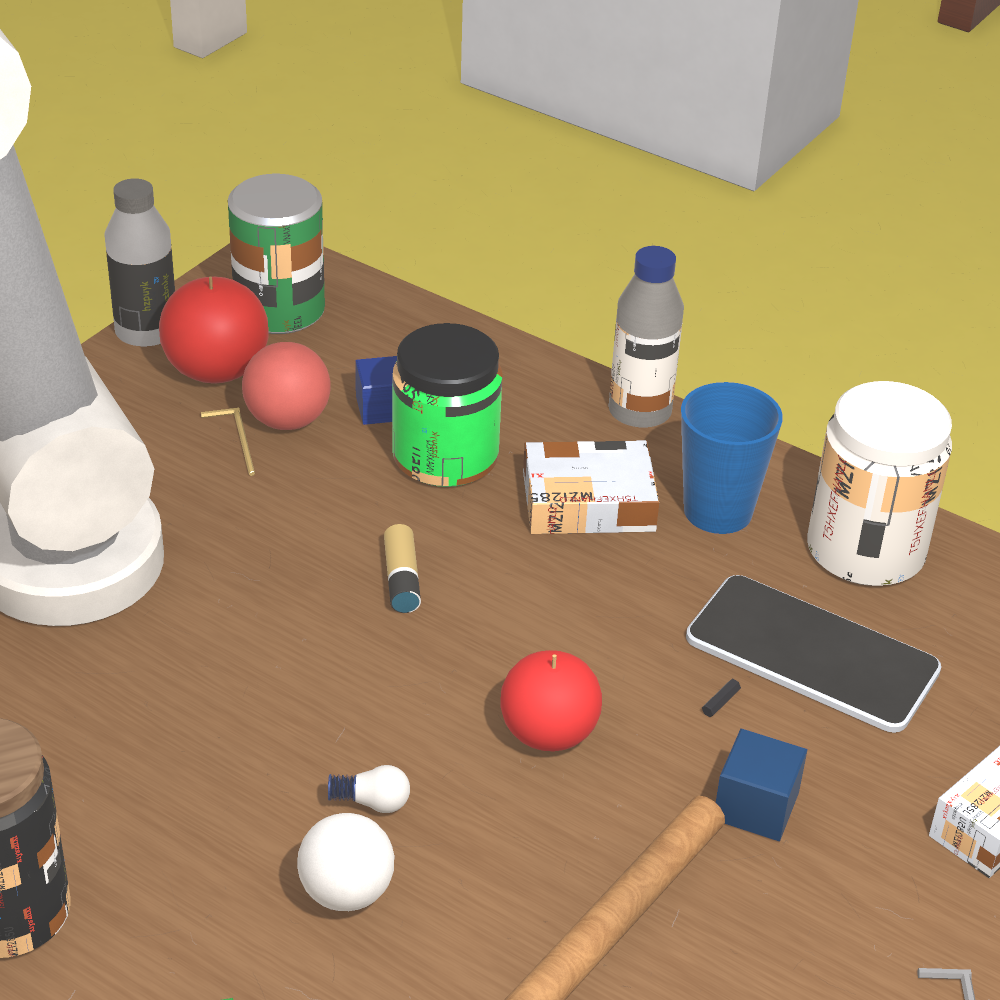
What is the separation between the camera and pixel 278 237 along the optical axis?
5.126ft

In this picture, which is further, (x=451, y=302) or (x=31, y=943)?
(x=451, y=302)

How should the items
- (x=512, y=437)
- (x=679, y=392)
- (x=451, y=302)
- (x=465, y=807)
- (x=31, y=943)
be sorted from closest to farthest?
(x=31, y=943)
(x=465, y=807)
(x=512, y=437)
(x=451, y=302)
(x=679, y=392)

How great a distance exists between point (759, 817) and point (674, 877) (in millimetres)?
71

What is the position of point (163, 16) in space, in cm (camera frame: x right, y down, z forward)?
(-61.0, -87.7, 364.7)

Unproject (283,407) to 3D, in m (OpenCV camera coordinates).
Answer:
(-0.161, -0.069, 1.492)

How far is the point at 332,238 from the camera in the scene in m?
3.112

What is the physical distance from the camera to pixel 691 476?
1.435 metres

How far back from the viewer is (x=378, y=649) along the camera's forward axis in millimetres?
1356

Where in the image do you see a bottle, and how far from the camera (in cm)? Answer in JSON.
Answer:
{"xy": [647, 341], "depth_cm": 149.8}

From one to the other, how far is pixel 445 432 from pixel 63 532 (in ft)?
0.944

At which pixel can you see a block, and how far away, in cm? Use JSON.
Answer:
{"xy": [375, 389], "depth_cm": 152.0}

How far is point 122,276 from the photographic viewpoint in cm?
156.7

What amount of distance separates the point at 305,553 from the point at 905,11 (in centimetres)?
268.2

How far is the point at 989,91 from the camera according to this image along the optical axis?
3.544 metres

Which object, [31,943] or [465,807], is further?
[465,807]

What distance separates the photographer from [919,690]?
1.334 meters

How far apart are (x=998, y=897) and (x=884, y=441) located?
0.312 m

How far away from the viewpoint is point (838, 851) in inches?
48.70
